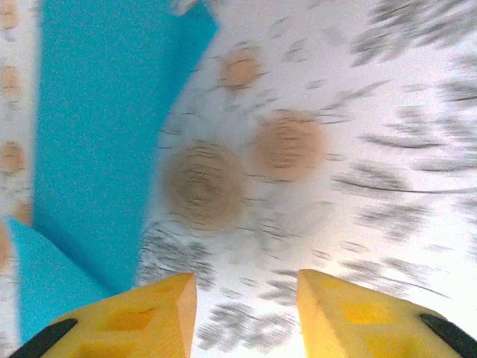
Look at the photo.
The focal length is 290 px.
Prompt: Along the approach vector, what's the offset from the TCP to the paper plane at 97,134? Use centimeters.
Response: 7.1

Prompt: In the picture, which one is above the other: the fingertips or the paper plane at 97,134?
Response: the paper plane at 97,134

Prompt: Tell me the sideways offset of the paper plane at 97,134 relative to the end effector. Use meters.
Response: left by 0.075

